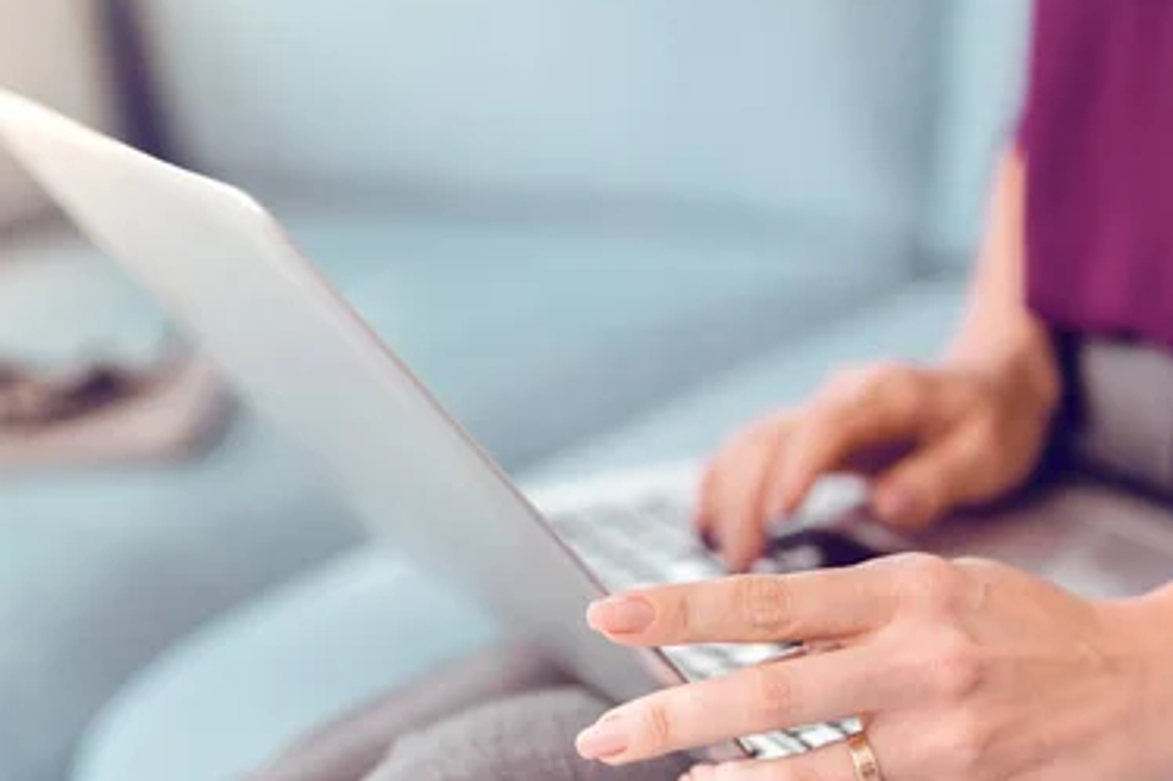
Can you tell how far the laptop keyboard is from the camera?
[A] 81.0cm
[B] 175.4cm
[C] 379.6cm
[D] 37.4cm
[A] 81.0cm
